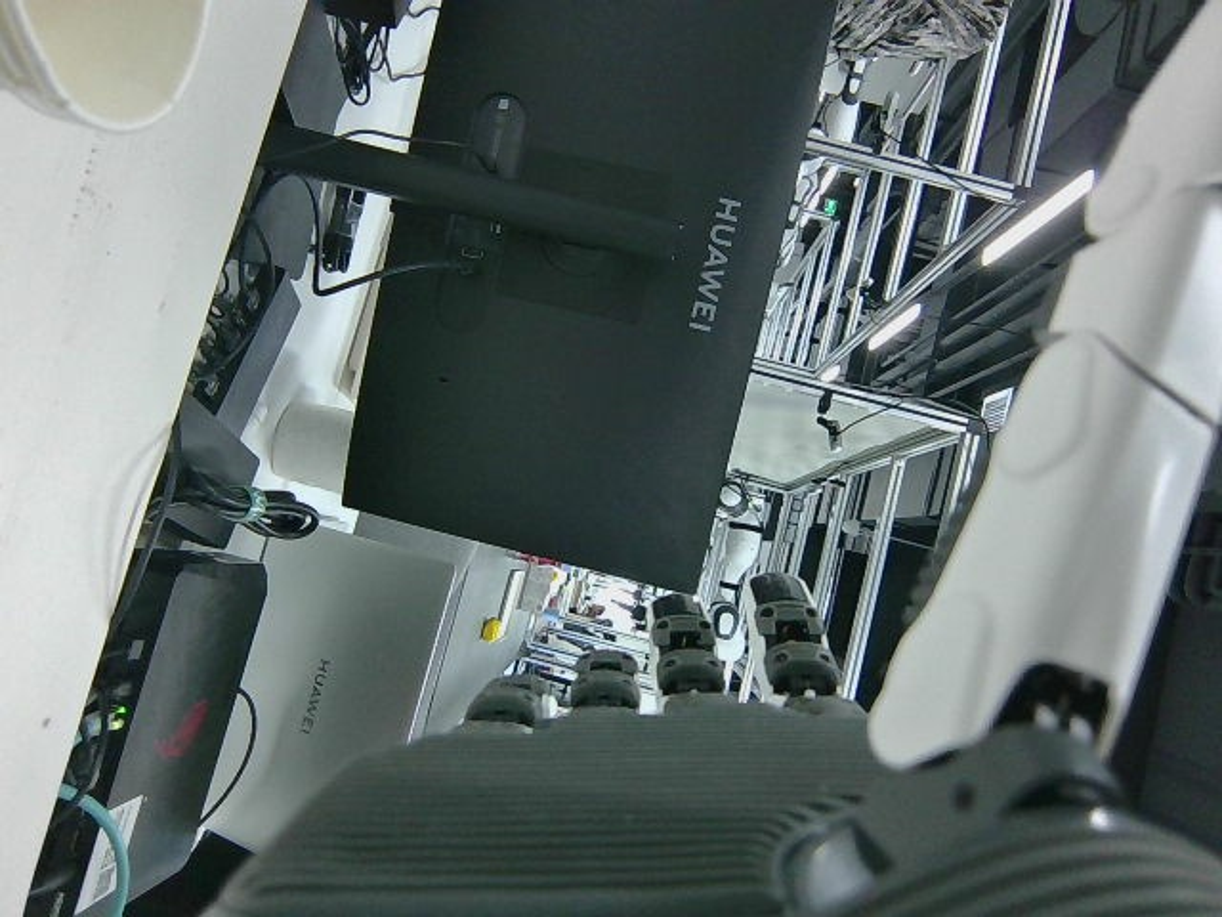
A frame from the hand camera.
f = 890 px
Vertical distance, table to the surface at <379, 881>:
26 centimetres
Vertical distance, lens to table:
27 centimetres
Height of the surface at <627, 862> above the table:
28 centimetres
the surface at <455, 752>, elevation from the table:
26 centimetres
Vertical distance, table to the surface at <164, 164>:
0 centimetres
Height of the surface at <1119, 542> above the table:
31 centimetres
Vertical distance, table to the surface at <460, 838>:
27 centimetres
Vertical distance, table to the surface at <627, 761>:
28 centimetres
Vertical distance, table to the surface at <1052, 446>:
31 centimetres
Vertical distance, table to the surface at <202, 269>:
0 centimetres
